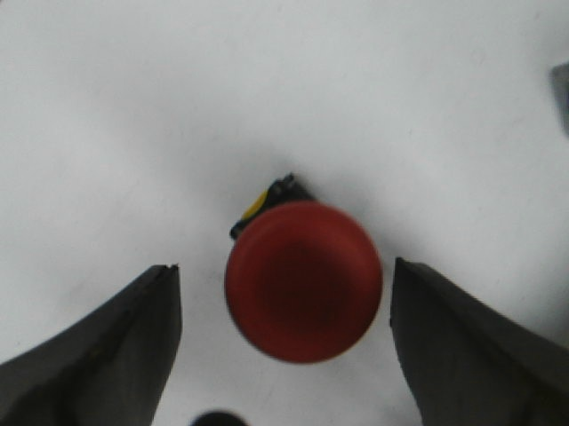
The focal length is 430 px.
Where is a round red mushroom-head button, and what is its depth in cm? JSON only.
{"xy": [303, 280], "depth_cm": 10.3}
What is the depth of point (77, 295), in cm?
18.4
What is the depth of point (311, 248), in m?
0.102
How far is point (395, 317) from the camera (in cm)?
12.4
